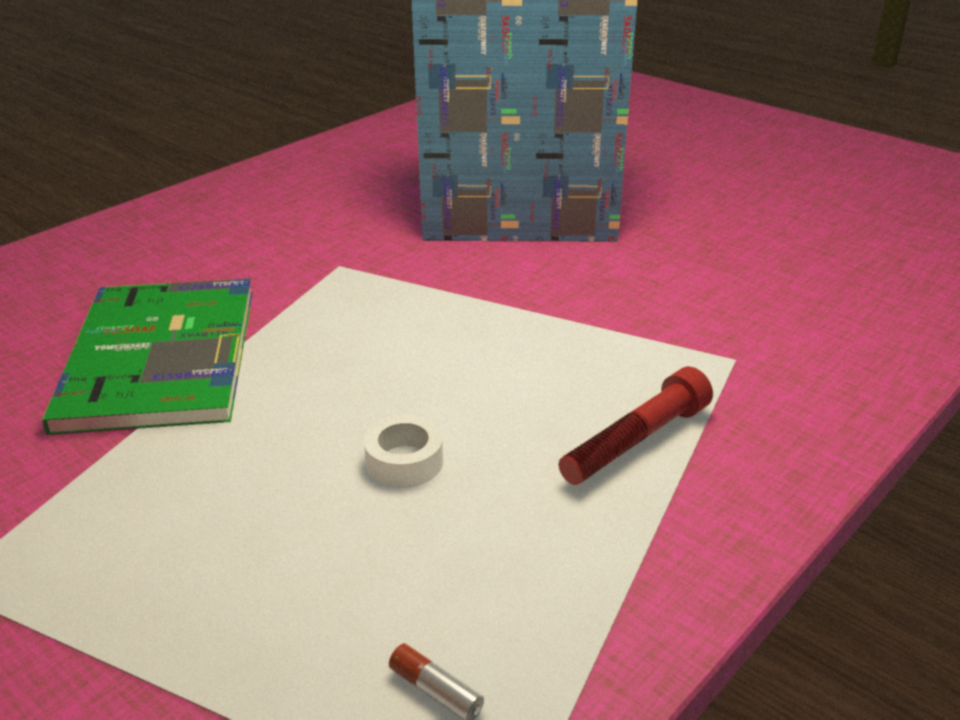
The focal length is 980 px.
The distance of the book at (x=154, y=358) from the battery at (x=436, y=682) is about 35 cm.
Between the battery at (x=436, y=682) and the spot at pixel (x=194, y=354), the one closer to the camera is the battery at (x=436, y=682).
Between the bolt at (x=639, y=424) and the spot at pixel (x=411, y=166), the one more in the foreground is the bolt at (x=639, y=424).
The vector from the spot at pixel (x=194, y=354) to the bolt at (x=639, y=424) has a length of 32 cm.
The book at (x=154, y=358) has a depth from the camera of 70 cm.
